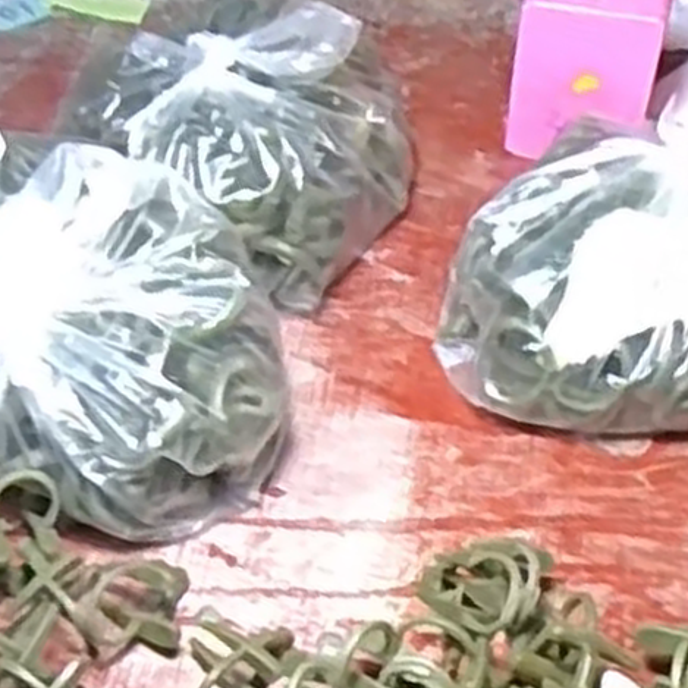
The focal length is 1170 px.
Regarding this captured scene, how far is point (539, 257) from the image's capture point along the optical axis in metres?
0.354

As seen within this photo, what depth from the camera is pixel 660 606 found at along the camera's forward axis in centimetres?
33.0

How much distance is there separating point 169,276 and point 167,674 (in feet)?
0.356

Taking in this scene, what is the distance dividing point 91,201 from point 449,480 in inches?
5.29

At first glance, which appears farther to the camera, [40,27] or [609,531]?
[40,27]

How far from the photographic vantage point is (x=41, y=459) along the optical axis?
323 millimetres

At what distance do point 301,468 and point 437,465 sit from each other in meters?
0.042

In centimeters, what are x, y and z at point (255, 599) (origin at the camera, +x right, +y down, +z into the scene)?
(-2.5, 7.1, 32.9)

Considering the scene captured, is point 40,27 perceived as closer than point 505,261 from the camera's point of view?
No

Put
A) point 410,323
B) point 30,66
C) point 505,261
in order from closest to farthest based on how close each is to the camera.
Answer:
point 505,261, point 410,323, point 30,66

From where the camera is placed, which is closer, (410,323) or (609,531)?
(609,531)

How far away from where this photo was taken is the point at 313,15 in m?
0.361

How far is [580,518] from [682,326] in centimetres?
6.3

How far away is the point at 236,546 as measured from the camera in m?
0.340

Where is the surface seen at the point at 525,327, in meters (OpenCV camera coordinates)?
(0.054, -0.005, 0.349)

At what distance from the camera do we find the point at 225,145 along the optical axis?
367 mm

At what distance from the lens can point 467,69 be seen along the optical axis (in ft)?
1.628

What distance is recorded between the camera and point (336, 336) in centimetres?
39.4

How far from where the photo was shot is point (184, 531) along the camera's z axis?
1.106 ft

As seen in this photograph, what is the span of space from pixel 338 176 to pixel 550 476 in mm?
117

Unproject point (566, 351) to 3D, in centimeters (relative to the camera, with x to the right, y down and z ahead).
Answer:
(6.5, 0.2, 34.8)

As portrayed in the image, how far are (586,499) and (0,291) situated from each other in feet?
0.596

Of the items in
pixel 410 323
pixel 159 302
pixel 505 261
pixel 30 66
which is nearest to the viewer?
pixel 159 302
